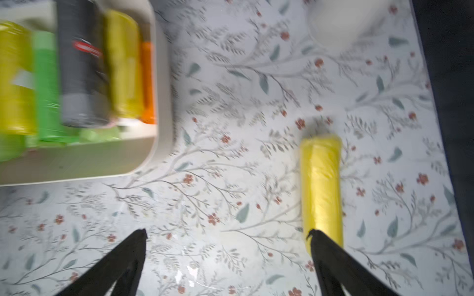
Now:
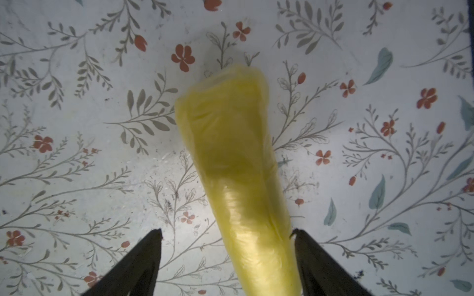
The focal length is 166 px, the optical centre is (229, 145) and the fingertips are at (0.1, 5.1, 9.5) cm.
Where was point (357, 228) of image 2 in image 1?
[378, 247]
